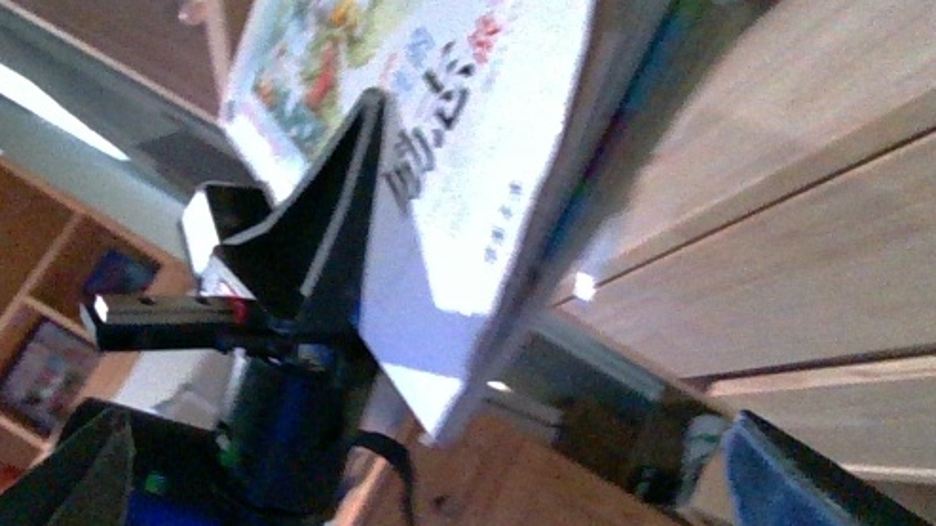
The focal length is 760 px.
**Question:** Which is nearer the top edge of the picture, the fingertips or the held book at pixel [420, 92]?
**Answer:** The held book at pixel [420, 92] is closer to the top edge than the fingertips.

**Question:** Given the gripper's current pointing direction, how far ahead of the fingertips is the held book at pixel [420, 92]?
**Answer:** About 6.9 in.

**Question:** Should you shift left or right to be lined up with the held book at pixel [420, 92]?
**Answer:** It's right for the held book at pixel [420, 92].

